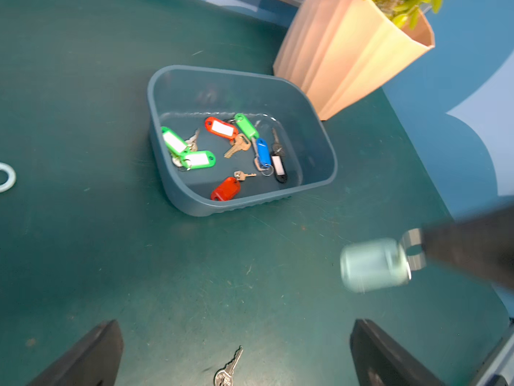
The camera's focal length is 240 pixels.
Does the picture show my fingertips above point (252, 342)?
yes

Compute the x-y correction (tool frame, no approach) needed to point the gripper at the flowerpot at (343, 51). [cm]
right by 15.1 and up by 8.6

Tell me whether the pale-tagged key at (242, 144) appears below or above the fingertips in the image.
above

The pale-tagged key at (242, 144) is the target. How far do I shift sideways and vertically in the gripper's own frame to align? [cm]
right by 0.8 and down by 2.5

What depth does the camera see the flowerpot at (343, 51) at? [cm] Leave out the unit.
34.3

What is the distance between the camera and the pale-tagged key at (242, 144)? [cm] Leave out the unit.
34.8

